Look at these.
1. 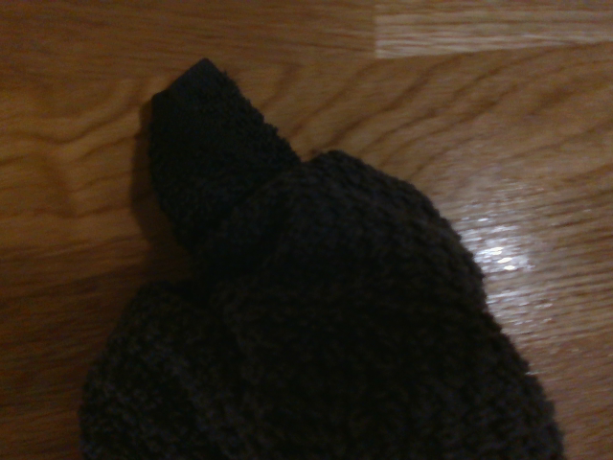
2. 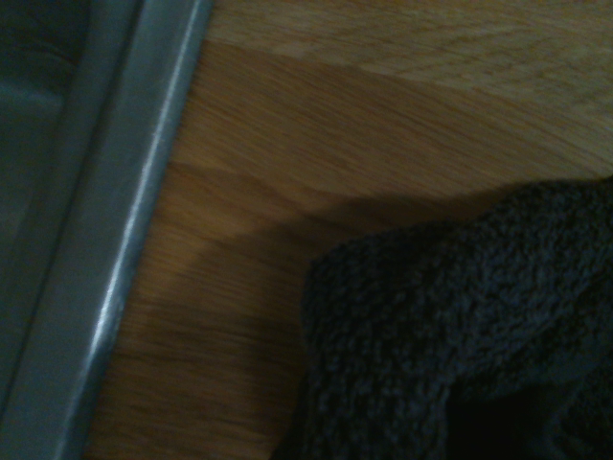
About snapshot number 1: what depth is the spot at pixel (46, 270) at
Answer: ~6.8 inches
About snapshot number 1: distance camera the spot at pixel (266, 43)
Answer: ~7.1 inches
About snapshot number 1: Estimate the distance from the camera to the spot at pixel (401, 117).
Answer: ~7.2 inches
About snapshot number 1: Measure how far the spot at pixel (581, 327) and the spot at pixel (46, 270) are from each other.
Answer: ~6.5 inches
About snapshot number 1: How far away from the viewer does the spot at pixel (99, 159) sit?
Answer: ~6.9 inches
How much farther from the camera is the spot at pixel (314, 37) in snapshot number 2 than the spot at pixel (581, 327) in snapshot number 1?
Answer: 1.1 inches
